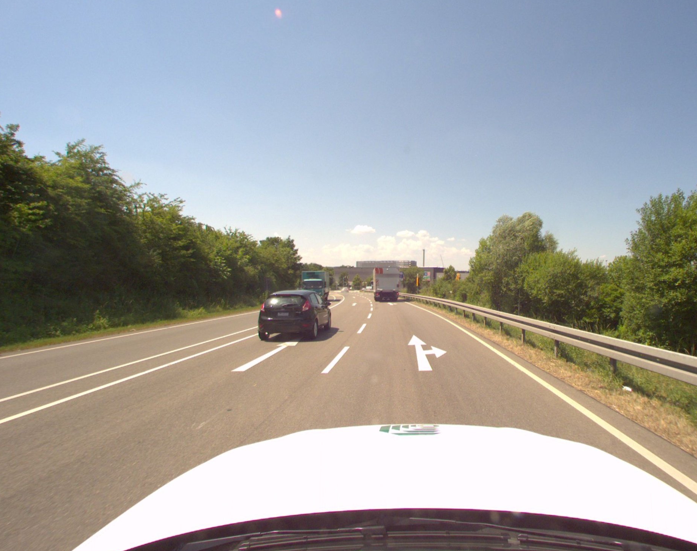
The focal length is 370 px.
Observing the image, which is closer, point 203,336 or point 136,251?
point 203,336

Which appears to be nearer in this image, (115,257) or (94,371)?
(94,371)

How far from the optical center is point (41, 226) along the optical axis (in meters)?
16.1

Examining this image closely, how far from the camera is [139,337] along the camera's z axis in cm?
1312

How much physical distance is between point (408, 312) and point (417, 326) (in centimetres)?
738

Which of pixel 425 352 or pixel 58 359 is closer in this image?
pixel 425 352

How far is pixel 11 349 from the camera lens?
36.1 ft

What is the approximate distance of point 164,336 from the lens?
13.4 m

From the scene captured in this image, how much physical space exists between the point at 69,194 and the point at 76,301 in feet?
15.9

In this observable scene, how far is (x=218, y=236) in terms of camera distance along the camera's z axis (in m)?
36.9

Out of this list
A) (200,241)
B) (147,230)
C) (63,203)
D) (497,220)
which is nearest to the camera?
(63,203)

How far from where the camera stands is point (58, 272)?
1748 cm

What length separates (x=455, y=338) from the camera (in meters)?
10.3

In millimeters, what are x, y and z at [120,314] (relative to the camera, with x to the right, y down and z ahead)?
(-10151, 1813, 18673)

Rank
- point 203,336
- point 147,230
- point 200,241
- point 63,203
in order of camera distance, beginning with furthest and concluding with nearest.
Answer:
point 200,241 → point 147,230 → point 63,203 → point 203,336

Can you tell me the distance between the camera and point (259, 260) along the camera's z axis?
45.9 meters

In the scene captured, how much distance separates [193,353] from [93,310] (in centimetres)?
1143

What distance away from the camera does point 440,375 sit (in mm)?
6118

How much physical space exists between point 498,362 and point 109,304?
59.6 ft

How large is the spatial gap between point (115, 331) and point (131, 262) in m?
6.68

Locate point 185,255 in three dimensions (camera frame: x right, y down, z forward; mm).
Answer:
(-10486, -1283, 26584)

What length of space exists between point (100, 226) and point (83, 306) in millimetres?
4438

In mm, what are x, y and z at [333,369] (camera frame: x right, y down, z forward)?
(-211, 1766, 7014)
